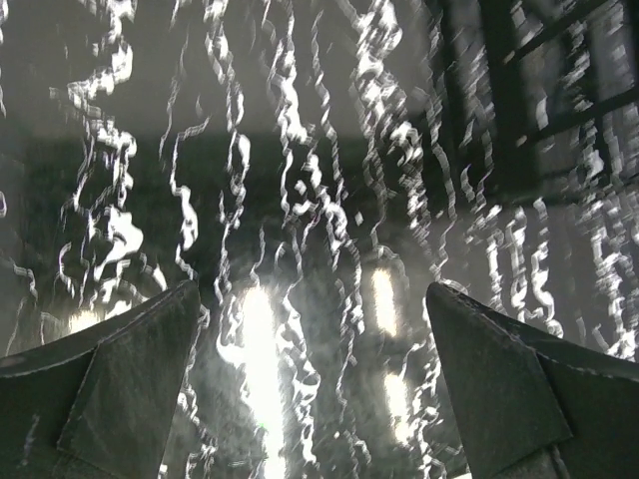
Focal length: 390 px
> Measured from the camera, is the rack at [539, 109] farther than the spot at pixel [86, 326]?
Yes
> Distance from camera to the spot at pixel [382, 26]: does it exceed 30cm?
Yes
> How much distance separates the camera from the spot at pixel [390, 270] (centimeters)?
41.2cm
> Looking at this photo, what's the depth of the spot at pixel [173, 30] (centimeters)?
35.3cm
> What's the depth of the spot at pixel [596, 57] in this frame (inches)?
22.4in
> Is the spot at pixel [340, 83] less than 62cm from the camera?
Yes
